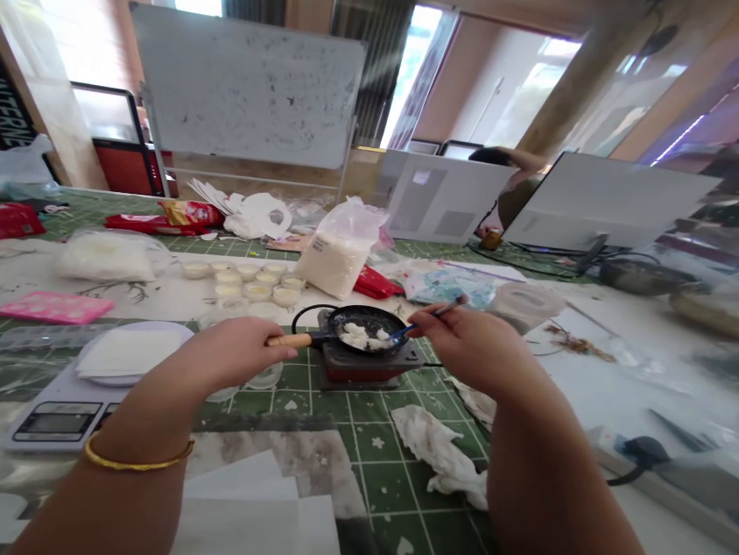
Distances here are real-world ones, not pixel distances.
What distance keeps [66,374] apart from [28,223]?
0.622m

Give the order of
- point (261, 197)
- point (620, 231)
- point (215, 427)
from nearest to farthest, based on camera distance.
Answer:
1. point (215, 427)
2. point (261, 197)
3. point (620, 231)

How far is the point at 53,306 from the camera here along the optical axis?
0.341 metres

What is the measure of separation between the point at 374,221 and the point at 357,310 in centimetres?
24.5

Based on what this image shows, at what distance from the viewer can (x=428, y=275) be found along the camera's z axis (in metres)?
0.624

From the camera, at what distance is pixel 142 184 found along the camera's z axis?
2.311 m

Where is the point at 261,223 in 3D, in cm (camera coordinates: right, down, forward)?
(-32.9, -22.2, 81.4)

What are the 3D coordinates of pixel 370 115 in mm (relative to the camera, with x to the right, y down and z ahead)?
(-11, -1617, 2225)

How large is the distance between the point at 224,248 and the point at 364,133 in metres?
2.265

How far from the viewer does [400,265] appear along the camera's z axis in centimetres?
74.4

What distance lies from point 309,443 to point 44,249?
0.744m

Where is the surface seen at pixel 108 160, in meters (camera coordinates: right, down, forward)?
(-2.380, -1.433, 2.232)

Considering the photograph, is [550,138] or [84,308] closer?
[84,308]

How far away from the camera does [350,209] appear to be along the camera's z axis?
50.2 cm

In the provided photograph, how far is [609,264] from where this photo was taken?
1.040 meters

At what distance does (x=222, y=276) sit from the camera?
49.6cm

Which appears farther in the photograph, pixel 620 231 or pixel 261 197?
pixel 620 231

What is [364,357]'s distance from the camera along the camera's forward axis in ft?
1.047

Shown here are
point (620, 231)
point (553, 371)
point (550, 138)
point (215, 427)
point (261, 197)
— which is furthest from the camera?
point (550, 138)

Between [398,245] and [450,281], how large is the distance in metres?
0.412

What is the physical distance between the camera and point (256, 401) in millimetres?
308

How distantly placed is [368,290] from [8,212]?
33.06 inches

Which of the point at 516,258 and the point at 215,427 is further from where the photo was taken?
the point at 516,258
